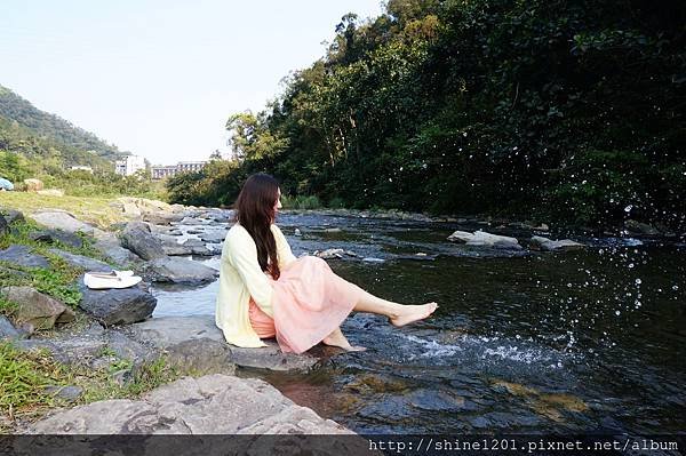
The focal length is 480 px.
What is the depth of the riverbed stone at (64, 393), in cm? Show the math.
Edges: (45, 391), (83, 391)
True size: about 18.8 cm
Size in the image = 83 - 45 = 38 px
Depth = focal length * true size / size in the image = 480 * 18.8 / 38 = 237.5 cm
